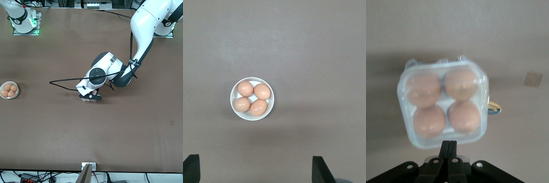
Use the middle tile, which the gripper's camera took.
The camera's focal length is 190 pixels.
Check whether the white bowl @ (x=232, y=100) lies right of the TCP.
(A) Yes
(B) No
(B)
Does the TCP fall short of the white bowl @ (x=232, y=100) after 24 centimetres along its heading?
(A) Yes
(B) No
(A)
